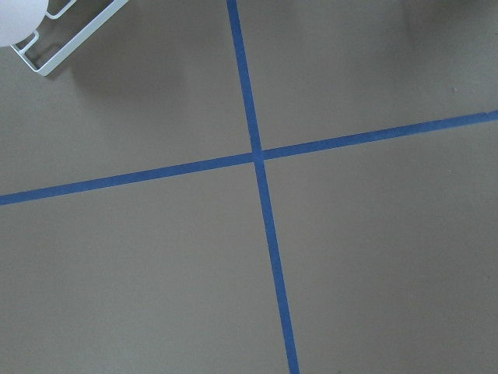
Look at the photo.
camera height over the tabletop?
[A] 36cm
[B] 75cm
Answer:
[A] 36cm
